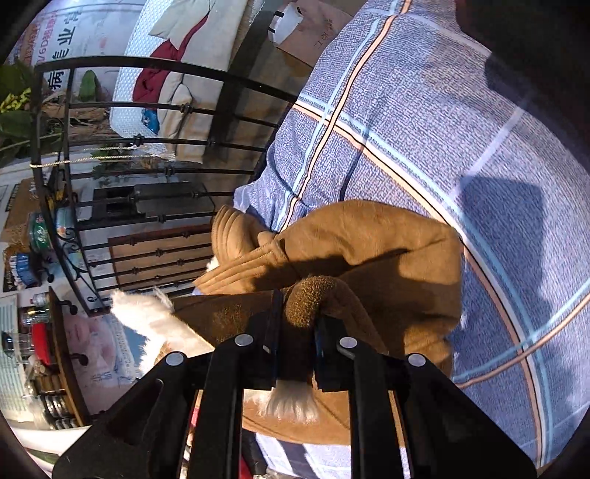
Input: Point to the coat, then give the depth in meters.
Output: x=368, y=235, 0.18 m
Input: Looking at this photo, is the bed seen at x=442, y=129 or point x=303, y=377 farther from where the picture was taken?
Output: The bed seen at x=442, y=129
